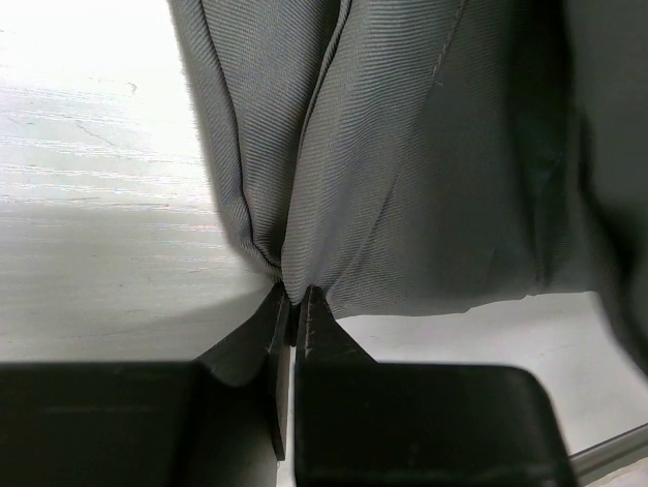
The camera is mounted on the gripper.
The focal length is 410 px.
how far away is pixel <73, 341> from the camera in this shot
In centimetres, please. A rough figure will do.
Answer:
12 cm
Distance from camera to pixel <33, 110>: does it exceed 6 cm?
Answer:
Yes
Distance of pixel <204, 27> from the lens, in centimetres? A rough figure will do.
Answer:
11 cm
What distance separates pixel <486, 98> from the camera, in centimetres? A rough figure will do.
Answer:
15 cm
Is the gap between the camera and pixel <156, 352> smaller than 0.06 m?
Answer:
No
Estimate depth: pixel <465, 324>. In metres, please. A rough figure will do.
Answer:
0.20 m
